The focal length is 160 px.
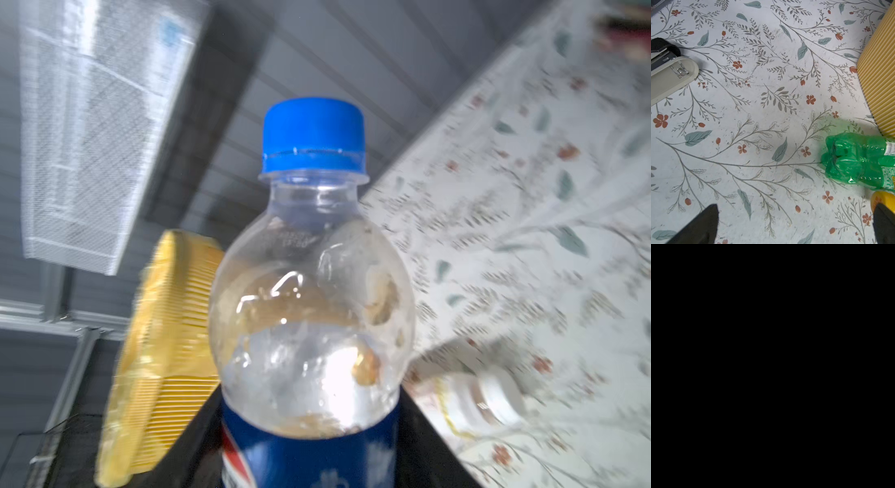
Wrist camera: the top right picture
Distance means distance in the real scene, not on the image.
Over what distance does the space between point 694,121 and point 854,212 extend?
24.3 cm

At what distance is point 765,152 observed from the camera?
0.218 m

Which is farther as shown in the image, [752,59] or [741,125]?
[752,59]

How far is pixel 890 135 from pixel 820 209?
0.145m

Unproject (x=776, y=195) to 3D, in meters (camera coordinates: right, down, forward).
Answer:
(0.006, 0.087, 0.200)

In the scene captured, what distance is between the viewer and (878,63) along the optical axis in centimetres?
21.1

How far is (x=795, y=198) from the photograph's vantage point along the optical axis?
199mm

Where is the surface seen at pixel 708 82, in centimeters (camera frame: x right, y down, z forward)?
(-9.3, -5.4, 25.0)

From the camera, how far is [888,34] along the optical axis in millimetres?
189

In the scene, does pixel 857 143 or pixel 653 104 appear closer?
pixel 857 143

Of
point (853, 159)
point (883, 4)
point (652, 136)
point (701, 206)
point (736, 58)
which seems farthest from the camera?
point (883, 4)

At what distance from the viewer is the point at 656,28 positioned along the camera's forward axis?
27.9cm

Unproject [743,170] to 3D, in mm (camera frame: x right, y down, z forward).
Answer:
(-36, 59, 210)

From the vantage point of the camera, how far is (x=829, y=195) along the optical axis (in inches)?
7.91

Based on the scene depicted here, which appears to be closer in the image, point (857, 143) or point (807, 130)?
point (857, 143)

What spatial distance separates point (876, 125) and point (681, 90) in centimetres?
30.1

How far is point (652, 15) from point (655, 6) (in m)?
0.100

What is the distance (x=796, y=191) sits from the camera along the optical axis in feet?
0.662

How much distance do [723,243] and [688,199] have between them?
62 mm

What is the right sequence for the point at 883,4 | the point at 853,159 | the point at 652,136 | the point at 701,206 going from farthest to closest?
the point at 883,4 > the point at 652,136 > the point at 701,206 > the point at 853,159

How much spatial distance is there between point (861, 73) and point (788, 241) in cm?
25.9

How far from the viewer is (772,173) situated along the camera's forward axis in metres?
0.209

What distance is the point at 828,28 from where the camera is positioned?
302mm
